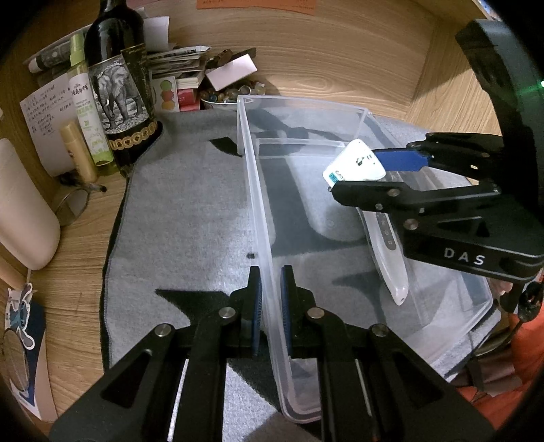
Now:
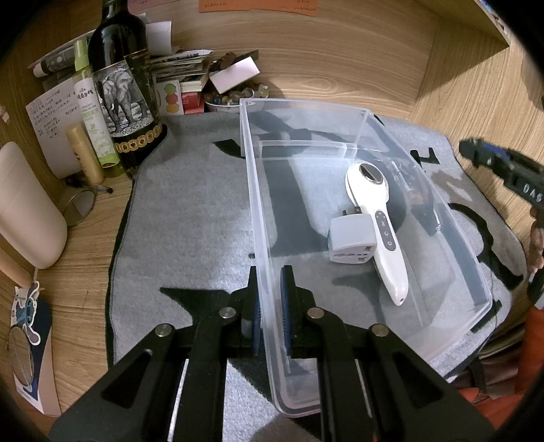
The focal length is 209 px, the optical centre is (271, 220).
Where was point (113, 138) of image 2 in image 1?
[107, 135]
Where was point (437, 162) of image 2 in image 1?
hidden
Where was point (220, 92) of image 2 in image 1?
[216, 89]
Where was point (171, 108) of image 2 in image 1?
[167, 105]
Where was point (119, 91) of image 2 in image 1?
[114, 86]
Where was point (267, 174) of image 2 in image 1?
[264, 173]
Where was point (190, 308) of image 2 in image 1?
[187, 311]
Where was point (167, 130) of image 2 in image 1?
[162, 127]
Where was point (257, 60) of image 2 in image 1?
[255, 57]
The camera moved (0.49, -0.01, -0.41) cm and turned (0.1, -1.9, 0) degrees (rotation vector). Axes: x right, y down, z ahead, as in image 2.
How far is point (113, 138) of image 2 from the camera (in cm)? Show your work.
Match in image 1: (107, 135)
Lens distortion: too large to triangulate
Estimated depth ≈ 17.8 cm
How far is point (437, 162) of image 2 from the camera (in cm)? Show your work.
Match in image 1: hidden, so can't triangulate
Estimated depth ≈ 31.4 cm
